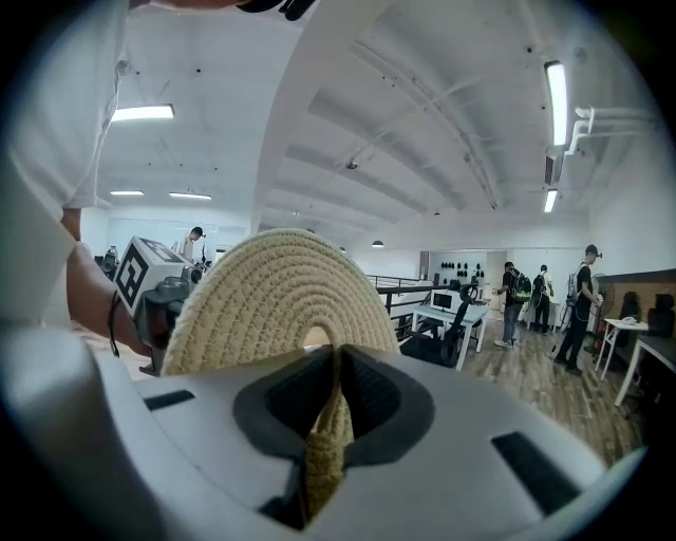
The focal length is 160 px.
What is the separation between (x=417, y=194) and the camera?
14.698 ft

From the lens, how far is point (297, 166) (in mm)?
3522

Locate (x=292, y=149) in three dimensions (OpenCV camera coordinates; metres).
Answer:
(-0.964, -2.566, 2.934)

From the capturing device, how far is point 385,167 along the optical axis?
11.167ft

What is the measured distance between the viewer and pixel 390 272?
21.370 ft

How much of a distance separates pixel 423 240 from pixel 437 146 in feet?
12.87

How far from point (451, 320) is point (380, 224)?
5.82 m

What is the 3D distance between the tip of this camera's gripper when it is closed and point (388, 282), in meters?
6.88

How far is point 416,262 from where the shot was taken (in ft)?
19.44

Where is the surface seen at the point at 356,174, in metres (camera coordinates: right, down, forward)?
(0.528, -2.450, 3.849)

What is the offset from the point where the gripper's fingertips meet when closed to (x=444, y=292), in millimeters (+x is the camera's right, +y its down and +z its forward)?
(1373, 260, 1681)

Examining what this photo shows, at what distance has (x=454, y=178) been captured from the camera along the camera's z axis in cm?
309.8

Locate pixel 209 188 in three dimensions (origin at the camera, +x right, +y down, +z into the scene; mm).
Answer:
(-4068, -2535, 4004)

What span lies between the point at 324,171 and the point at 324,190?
1100 millimetres

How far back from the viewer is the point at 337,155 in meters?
3.13

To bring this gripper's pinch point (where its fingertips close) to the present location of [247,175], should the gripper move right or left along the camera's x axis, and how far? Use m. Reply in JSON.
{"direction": "left", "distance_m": 2.413}

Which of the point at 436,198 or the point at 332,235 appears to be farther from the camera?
the point at 332,235

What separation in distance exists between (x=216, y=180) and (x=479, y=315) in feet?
21.26

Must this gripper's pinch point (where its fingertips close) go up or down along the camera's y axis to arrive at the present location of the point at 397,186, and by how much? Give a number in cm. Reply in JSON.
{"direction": "up", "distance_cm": 242.8}

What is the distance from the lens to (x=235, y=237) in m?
4.77

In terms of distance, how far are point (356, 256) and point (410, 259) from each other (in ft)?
7.91

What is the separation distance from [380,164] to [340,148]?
104.7 cm

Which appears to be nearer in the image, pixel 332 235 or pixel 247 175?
pixel 247 175

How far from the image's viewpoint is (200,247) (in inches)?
158.47

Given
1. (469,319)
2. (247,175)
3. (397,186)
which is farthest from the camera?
(397,186)

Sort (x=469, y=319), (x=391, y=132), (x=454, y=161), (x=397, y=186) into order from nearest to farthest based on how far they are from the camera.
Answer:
(x=469, y=319) < (x=391, y=132) < (x=454, y=161) < (x=397, y=186)

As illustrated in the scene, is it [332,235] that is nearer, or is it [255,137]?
[255,137]
